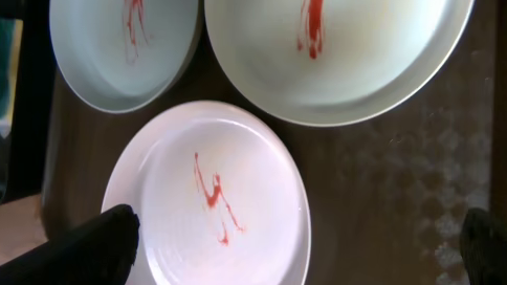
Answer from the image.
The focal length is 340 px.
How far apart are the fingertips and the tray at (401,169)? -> 5.8 inches
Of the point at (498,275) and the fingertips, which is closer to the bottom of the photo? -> the point at (498,275)
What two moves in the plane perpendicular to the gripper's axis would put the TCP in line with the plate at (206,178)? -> left 3.0 inches / down 4.2 inches
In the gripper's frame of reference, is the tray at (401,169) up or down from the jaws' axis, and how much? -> down 2.5 inches
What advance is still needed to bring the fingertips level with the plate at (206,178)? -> 6.2 inches
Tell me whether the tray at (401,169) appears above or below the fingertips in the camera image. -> above
